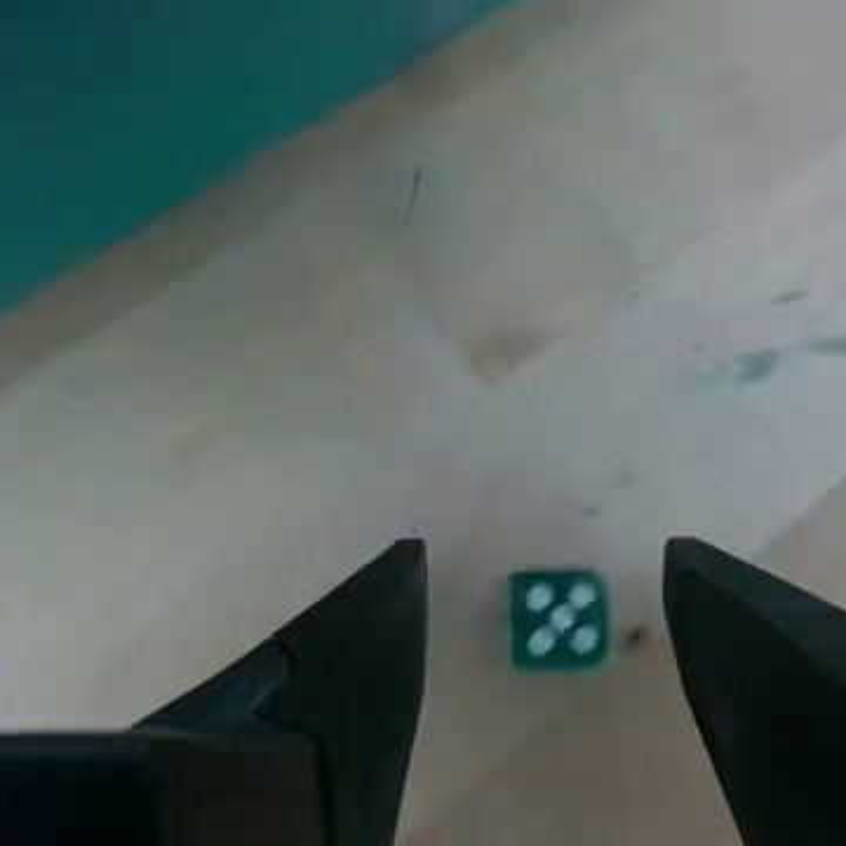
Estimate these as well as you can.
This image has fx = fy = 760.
> How big is the gap between the gripper tips and the tiny green die, in centimetres? Roughly is fine.
1 cm
